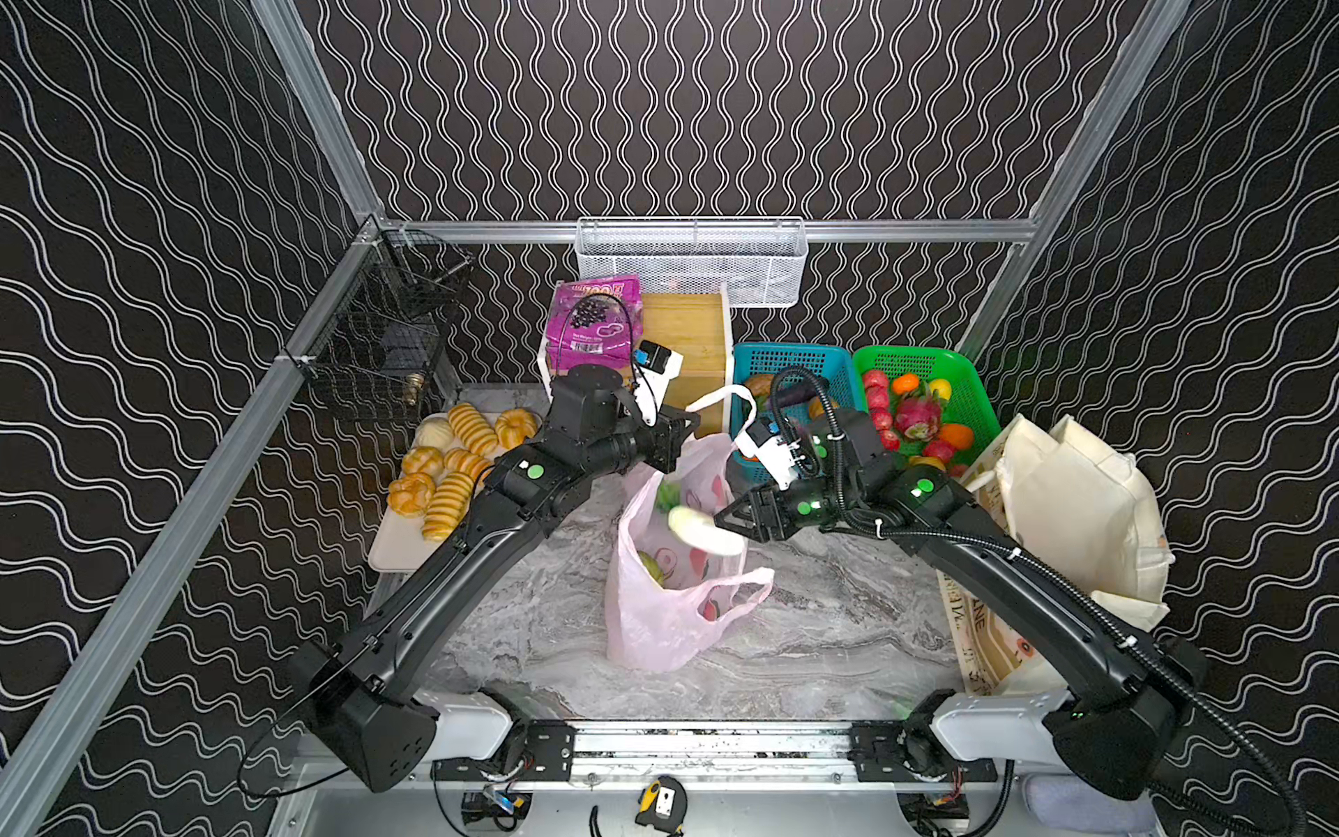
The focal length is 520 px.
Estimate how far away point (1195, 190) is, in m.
0.664
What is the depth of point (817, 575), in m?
0.940
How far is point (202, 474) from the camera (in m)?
0.592
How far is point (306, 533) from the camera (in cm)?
77.5
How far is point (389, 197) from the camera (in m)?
0.920
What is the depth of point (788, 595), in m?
0.913
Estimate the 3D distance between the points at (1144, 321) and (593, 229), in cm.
85.4
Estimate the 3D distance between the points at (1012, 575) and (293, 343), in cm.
91.2
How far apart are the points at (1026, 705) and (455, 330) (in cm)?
117.2
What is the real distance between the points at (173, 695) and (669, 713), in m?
0.603
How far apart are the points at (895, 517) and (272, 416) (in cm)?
75.7
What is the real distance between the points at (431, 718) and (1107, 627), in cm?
58.0
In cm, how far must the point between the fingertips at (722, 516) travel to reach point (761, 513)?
8.8
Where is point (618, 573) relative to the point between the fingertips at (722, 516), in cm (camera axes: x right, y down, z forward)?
-14.1, 7.8, 0.6
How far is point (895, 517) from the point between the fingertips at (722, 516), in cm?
24.5
